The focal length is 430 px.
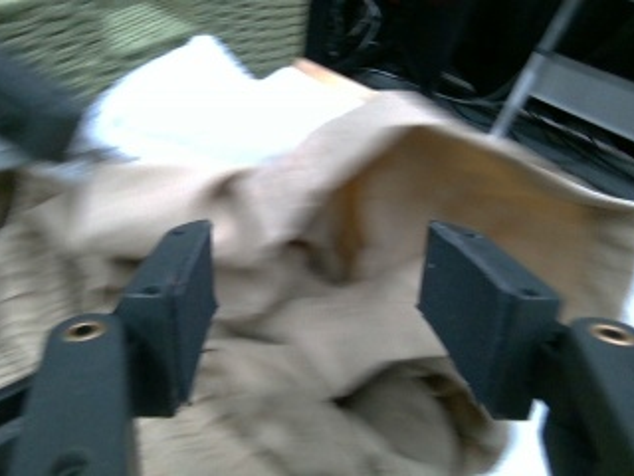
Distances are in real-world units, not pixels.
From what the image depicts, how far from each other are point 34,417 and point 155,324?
0.078 ft

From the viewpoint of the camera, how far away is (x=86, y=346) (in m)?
0.06

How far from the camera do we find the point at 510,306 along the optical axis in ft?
0.25

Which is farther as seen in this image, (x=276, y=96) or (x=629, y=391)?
(x=276, y=96)

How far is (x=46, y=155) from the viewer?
0.431 feet

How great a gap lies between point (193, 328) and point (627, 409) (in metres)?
0.07

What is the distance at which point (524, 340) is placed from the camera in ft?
0.26

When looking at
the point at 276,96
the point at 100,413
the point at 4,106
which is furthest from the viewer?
the point at 276,96

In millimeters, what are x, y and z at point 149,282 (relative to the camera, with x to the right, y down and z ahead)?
(-29, 8, 73)

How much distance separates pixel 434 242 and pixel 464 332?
0.02 m

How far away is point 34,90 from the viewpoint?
0.13m

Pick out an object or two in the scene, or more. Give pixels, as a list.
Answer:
- garment (308, 229)

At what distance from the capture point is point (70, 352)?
58 millimetres

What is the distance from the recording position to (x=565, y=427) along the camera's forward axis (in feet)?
0.24

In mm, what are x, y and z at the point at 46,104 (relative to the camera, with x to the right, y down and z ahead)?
(-84, -41, 126)

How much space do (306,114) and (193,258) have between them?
360mm

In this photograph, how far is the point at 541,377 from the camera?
0.08 metres

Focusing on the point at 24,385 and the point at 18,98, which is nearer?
the point at 24,385
